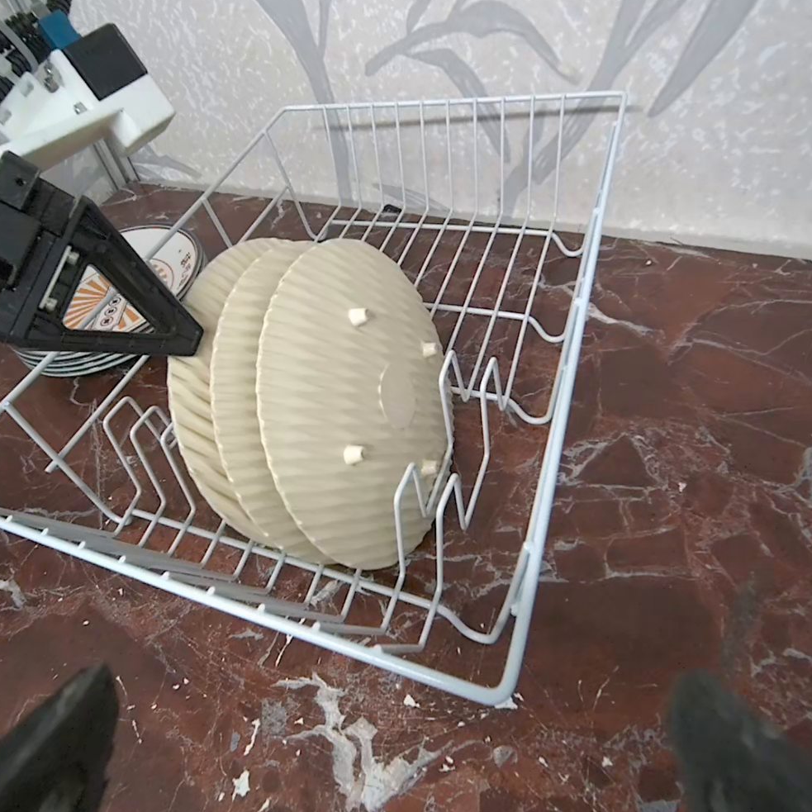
### Do we move right or left to line up with the round woven plate at <208, 296>?
A. left
B. right
A

### Do we move right or left to line up with the pale textured plate at <346, 382>?
A. left
B. right
A

### Tool tip moves 9 centimetres along its heading. Still short of the round woven plate at <208, 296> afterwards?
A. Yes
B. No
A

### How far in front of the tool tip does the pale textured plate at <346, 382> sit along the tool axis, ignoring sideways offset?
A. 20.0 centimetres
B. 30.9 centimetres
A

